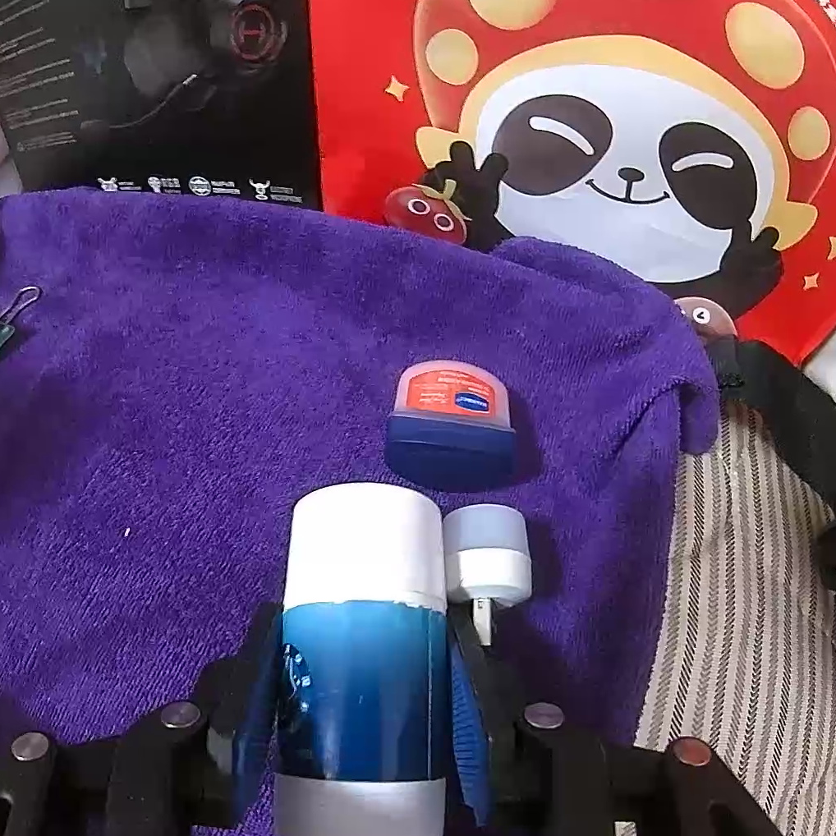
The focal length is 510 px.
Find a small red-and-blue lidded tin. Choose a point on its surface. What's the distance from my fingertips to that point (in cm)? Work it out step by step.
Where the fingertips would meet: pixel (366, 629), depth ≈ 12.9 cm
Small red-and-blue lidded tin: pixel (455, 427), depth ≈ 13.2 cm
Ahead = object depth − fingertip depth = 13.2 − 12.9 = 0.3 cm
Right of the fingertips ≈ 2.4 cm
Down from the fingertips ≈ -5.3 cm
Straight-line distance = √(ahead² + right² + down²) = √(0.3² + 2.4² + (-5.3)²) = 5.8 cm
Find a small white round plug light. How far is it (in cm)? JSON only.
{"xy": [489, 560], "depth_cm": 11.3}
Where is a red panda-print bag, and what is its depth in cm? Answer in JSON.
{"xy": [640, 140], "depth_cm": 11.4}
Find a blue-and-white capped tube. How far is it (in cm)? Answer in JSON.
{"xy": [365, 649], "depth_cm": 9.2}
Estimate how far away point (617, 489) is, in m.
0.125
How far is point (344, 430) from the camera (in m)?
0.155
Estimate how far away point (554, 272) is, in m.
0.146
